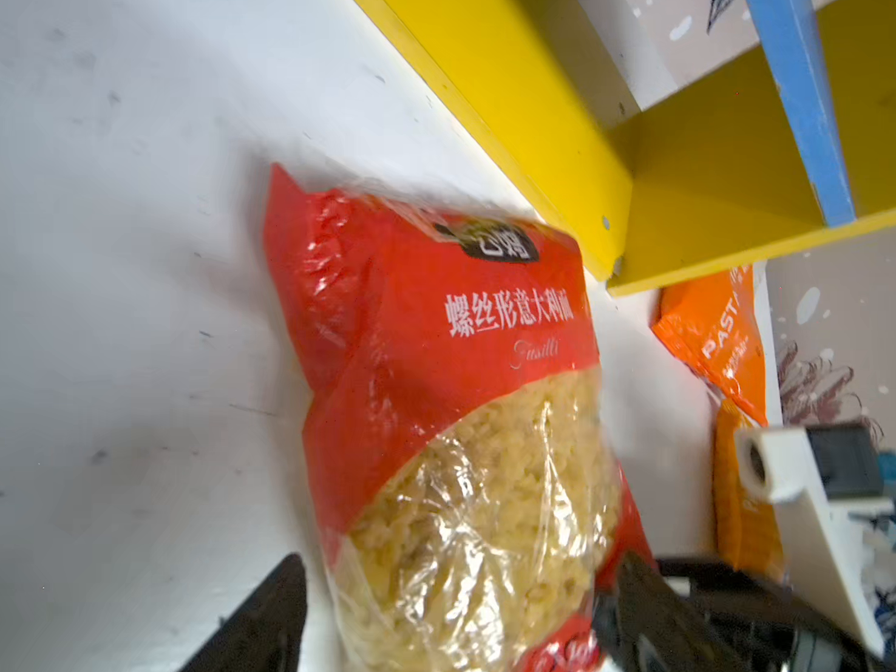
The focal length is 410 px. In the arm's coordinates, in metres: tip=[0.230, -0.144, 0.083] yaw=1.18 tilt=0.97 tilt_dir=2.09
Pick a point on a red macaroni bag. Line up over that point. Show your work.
Red macaroni bag: at (471, 500)
Going straight down, the gripper lands at: (367, 544)
Offset right in the picture: about 0.033 m
Offset up in the picture: about 0.010 m
Picture right, in the arm's axes = (cos(yaw), sin(yaw)) = (cos(1.18), sin(1.18)) = (0.381, 0.925)
Picture up, in the arm's axes = (-sin(yaw), cos(yaw)) = (-0.925, 0.381)
Move = offset right * picture right + offset up * picture up = 0.033 * (0.381, 0.925) + 0.010 * (-0.925, 0.381) = (0.003, 0.034) m
Goal = tip + move = (0.230, -0.144) + (0.003, 0.034) = (0.233, -0.110) m
Length of the move = sqrt(0.003^2 + 0.034^2) = 0.034 m
Lined up before moving (within 0.02 m)? 0.034 >= 0.02, so no
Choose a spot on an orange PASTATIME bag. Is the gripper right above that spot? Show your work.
Orange PASTATIME bag: at (706, 325)
Going straight down, the gripper lands at: (367, 544)
Offset right in the picture: about 0.343 m
Offset up in the picture: about 0.124 m
Picture right, in the arm's axes = (cos(yaw), sin(yaw)) = (cos(1.18), sin(1.18)) = (0.381, 0.925)
Picture up, in the arm's axes = (-sin(yaw), cos(yaw)) = (-0.925, 0.381)
Move = offset right * picture right + offset up * picture up = 0.343 * (0.381, 0.925) + 0.124 * (-0.925, 0.381) = (0.016, 0.365) m
Goal = tip + move = (0.230, -0.144) + (0.016, 0.365) = (0.246, 0.221) m
Length of the move = sqrt(0.016^2 + 0.365^2) = 0.365 m
Lined up (within 0.02 m)? 0.365 >= 0.02, so no
